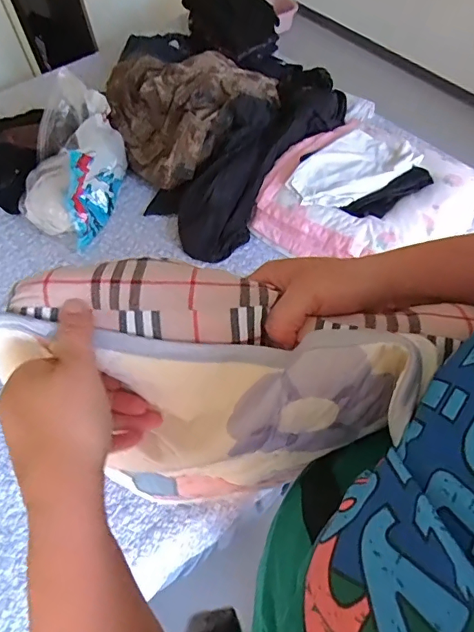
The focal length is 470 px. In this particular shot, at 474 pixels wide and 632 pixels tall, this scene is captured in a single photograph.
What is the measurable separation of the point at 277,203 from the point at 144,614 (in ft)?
3.569

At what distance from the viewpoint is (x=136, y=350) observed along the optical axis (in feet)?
1.062

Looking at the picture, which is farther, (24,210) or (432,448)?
(24,210)

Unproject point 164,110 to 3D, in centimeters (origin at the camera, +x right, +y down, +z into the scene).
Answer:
(-22.6, -63.9, 146.4)

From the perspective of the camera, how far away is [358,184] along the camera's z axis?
117.3cm

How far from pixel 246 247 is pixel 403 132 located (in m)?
0.671

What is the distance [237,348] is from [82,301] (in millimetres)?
116

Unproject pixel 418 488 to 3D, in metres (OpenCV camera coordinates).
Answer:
(0.082, 0.078, 0.211)

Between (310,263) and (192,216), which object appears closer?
(310,263)

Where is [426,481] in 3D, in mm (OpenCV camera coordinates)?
(86, 75, 212)

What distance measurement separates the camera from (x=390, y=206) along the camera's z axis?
1164 mm

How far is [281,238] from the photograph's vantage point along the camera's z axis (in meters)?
1.237

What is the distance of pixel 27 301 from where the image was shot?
0.339m

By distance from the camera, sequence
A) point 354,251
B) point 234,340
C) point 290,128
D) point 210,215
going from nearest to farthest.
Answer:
point 234,340 → point 354,251 → point 210,215 → point 290,128

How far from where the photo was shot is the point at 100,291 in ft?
1.097

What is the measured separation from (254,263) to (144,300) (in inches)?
37.68

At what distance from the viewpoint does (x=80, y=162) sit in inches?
47.26

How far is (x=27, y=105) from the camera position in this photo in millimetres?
1817

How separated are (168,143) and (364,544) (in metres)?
1.433

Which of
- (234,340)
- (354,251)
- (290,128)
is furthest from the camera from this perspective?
(290,128)

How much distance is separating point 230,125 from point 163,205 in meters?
0.309

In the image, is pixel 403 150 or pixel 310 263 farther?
pixel 403 150

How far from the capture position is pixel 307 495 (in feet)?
1.221
